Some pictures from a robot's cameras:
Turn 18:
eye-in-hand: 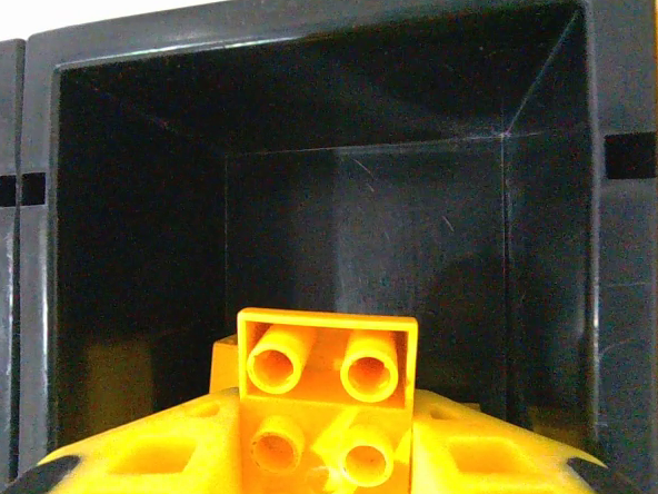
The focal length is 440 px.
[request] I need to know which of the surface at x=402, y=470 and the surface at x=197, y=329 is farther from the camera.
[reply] the surface at x=197, y=329
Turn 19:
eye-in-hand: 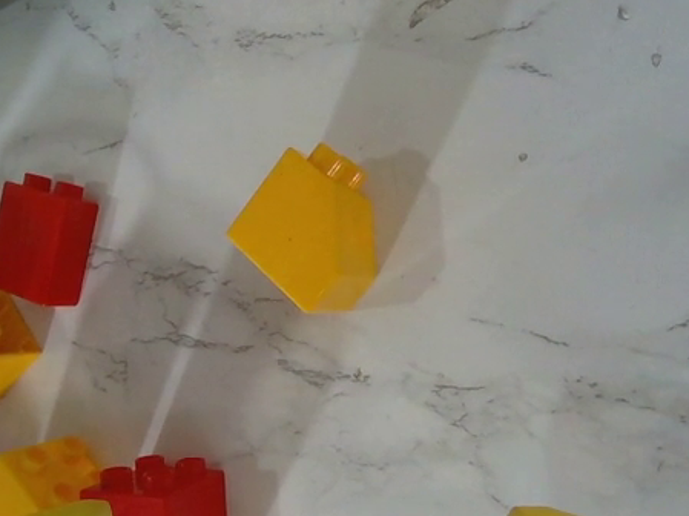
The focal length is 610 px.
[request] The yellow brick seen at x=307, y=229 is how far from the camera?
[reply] 15.0 centimeters
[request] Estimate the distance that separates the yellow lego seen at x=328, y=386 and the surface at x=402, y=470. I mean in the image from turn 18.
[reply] 1.9 centimeters
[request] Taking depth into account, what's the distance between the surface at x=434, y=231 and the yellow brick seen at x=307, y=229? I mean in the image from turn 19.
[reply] 4.0 centimeters
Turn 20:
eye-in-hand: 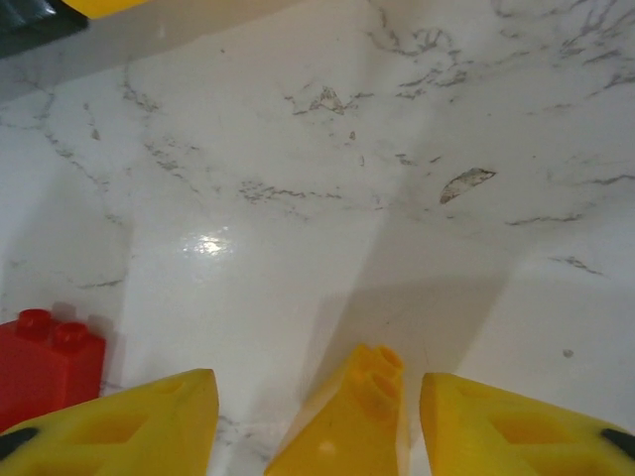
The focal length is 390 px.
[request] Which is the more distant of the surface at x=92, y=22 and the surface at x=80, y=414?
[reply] the surface at x=92, y=22
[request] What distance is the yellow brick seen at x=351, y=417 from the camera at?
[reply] 8.2 centimeters
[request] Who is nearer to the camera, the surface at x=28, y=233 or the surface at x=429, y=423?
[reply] the surface at x=429, y=423
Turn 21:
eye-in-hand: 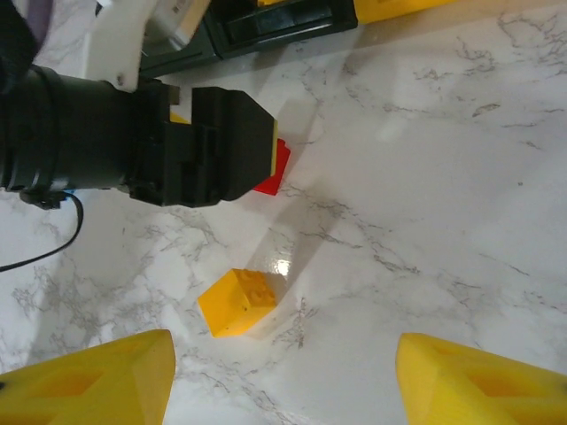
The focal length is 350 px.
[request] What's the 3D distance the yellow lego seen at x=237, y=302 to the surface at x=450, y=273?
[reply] 13.3 centimeters
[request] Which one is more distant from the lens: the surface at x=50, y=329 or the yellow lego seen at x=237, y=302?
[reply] the surface at x=50, y=329
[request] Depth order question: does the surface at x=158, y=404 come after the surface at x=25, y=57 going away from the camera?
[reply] no
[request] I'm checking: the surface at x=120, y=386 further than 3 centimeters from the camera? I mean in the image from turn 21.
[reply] yes
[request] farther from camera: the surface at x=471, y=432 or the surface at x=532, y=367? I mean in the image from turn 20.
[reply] the surface at x=532, y=367
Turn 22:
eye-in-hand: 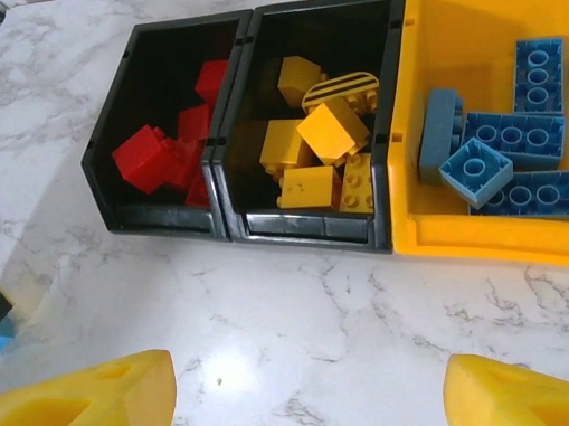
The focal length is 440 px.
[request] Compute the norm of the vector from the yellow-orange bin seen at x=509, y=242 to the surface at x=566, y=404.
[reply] 20.5 centimeters
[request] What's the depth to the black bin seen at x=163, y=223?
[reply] 35.6 centimeters
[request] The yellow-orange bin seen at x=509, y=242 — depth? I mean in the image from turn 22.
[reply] 25.3 centimeters
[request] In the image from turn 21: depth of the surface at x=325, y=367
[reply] 22.5 centimeters
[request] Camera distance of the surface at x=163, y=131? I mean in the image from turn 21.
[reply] 16.5 centimeters
